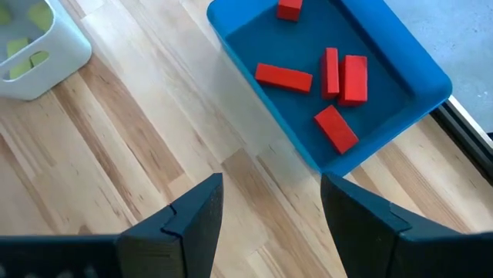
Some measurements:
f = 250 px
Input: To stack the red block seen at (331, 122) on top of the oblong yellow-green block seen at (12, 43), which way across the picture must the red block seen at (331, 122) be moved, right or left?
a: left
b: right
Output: a
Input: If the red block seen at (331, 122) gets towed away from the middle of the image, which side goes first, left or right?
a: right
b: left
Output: a
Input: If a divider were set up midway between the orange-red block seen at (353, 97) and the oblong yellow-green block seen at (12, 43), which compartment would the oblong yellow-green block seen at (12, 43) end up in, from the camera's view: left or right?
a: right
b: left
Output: b
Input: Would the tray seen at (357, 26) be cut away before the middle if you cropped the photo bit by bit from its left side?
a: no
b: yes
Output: a
